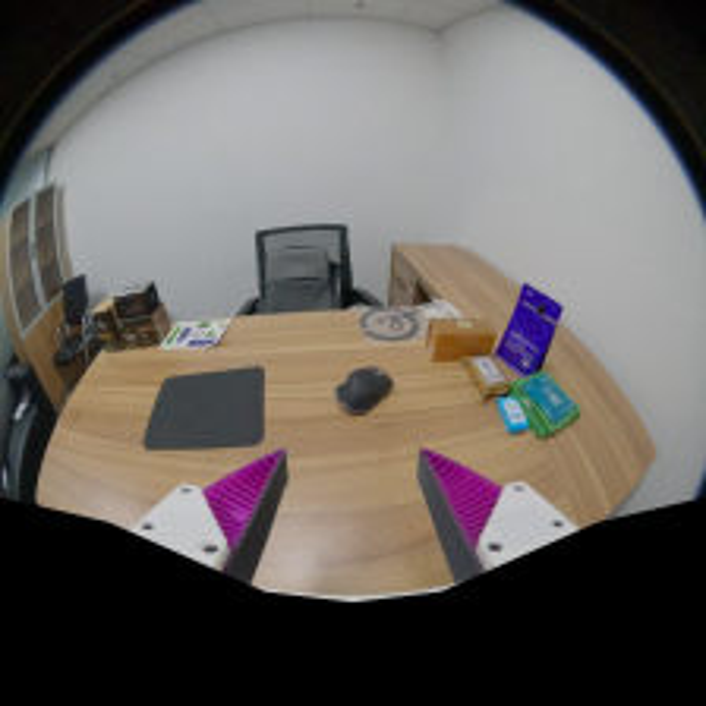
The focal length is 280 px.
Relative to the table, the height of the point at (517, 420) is two centimetres.
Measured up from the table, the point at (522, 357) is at four centimetres.
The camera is thirty-eight centimetres above the table.
